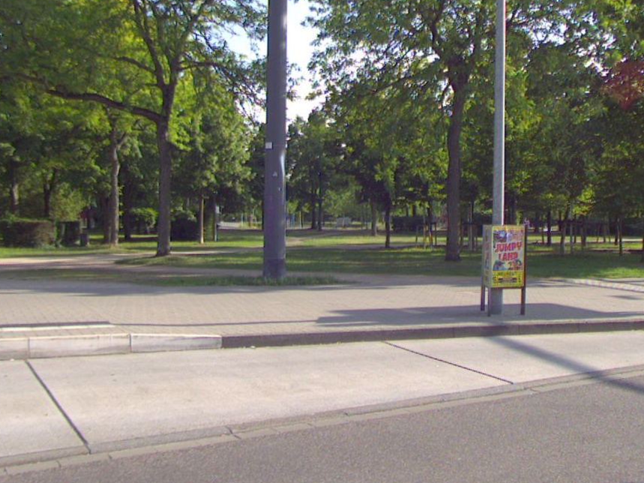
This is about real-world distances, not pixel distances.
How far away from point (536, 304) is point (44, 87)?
19030 millimetres

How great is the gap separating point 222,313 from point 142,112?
45.6 feet

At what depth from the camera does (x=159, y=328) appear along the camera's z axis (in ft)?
27.4

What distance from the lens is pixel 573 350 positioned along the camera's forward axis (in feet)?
28.3

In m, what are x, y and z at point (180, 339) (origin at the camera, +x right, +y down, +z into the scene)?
(-1.55, 1.03, 8.17)

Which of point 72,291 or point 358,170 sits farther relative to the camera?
point 358,170

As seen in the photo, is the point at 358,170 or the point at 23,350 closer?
the point at 23,350

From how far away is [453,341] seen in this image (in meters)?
8.95

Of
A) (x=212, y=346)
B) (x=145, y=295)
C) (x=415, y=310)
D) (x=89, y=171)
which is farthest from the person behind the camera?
(x=89, y=171)

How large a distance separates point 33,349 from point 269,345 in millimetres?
2441

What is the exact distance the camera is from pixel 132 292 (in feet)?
42.4

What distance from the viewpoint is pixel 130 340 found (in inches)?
311

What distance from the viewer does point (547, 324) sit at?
9947 millimetres

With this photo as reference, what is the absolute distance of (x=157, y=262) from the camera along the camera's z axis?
21.5 metres

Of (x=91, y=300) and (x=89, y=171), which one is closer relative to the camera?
(x=91, y=300)

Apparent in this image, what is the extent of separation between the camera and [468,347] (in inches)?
337

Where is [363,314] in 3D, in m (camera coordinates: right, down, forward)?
(0.56, 0.96, 10.14)

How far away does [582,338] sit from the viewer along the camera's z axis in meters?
9.43

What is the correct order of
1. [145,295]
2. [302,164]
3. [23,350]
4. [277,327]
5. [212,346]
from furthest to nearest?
[302,164]
[145,295]
[277,327]
[212,346]
[23,350]

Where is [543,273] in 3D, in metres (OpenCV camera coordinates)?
(5.45, 0.75, 18.34)

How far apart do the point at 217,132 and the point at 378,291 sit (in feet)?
92.2

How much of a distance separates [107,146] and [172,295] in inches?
867

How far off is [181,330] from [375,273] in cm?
1004
